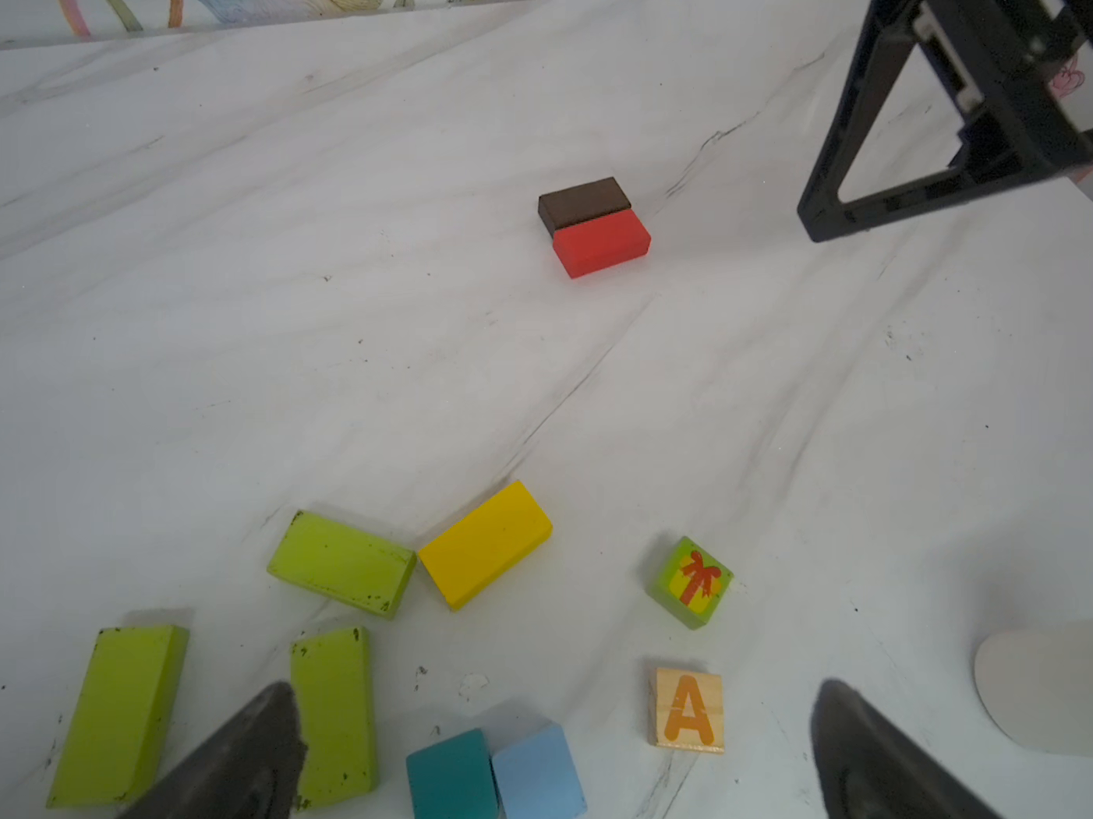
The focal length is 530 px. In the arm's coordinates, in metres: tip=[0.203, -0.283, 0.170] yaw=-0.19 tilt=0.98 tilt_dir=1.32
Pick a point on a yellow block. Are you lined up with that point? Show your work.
Yellow block: pixel (486, 544)
Spot straight below the gripper: (517, 729)
Offset right in the picture ~ -0.018 m
Offset up in the picture ~ 0.073 m
Picture right, in the arm's axes = (cos(yaw), sin(yaw)) = (cos(-0.19), sin(-0.19)) = (0.982, -0.189)
Picture up, in the arm's axes = (-sin(yaw), cos(yaw)) = (0.189, 0.982)
Move = offset right * picture right + offset up * picture up = -0.018 * (0.982, -0.189) + 0.073 * (0.189, 0.982) = (-0.004, 0.075) m
Goal = tip + move = (0.203, -0.283) + (-0.004, 0.075) = (0.199, -0.208) m
Length of the move = sqrt((-0.004)**2 + 0.075**2) = 0.075 m
Lined up (within 0.02 m)? 0.075 >= 0.02, so no
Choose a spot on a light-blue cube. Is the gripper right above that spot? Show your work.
Light-blue cube: pixel (539, 784)
Spot straight below the gripper: (517, 729)
Offset right in the picture ~ 0.008 m
Offset up in the picture ~ -0.018 m
Picture right, in the arm's axes = (cos(yaw), sin(yaw)) = (cos(-0.19), sin(-0.19)) = (0.982, -0.189)
Picture up, in the arm's axes = (-sin(yaw), cos(yaw)) = (0.189, 0.982)
Move = offset right * picture right + offset up * picture up = 0.008 * (0.982, -0.189) + (-0.018) * (0.189, 0.982) = (0.004, -0.019) m
Goal = tip + move = (0.203, -0.283) + (0.004, -0.019) = (0.207, -0.302) m
Length of the move = sqrt(0.004**2 + (-0.019)**2) = 0.019 m
Lined up (within 0.02 m)? 0.019 < 0.02, so yes
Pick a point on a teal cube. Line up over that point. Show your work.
Teal cube: pixel (450, 788)
Spot straight below the gripper: (517, 729)
Offset right in the picture ~ -0.026 m
Offset up in the picture ~ -0.018 m
Picture right, in the arm's axes = (cos(yaw), sin(yaw)) = (cos(-0.19), sin(-0.19)) = (0.982, -0.189)
Picture up, in the arm's axes = (-sin(yaw), cos(yaw)) = (0.189, 0.982)
Move = offset right * picture right + offset up * picture up = -0.026 * (0.982, -0.189) + (-0.018) * (0.189, 0.982) = (-0.029, -0.013) m
Goal = tip + move = (0.203, -0.283) + (-0.029, -0.013) = (0.174, -0.296) m
Length of the move = sqrt((-0.029)**2 + (-0.013)**2) = 0.032 m
Lined up to begin with (within 0.02 m)? 0.032 >= 0.02, so no
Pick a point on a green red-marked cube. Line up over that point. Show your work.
Green red-marked cube: pixel (692, 581)
Spot straight below the gripper: (517, 729)
Offset right in the picture ~ 0.081 m
Offset up in the picture ~ 0.056 m
Picture right, in the arm's axes = (cos(yaw), sin(yaw)) = (cos(-0.19), sin(-0.19)) = (0.982, -0.189)
Picture up, in the arm's axes = (-sin(yaw), cos(yaw)) = (0.189, 0.982)
Move = offset right * picture right + offset up * picture up = 0.081 * (0.982, -0.189) + 0.056 * (0.189, 0.982) = (0.090, 0.040) m
Goal = tip + move = (0.203, -0.283) + (0.090, 0.040) = (0.293, -0.243) m
Length of the move = sqrt(0.090**2 + 0.040**2) = 0.098 m
Lined up to begin with (within 0.02 m)? 0.098 >= 0.02, so no
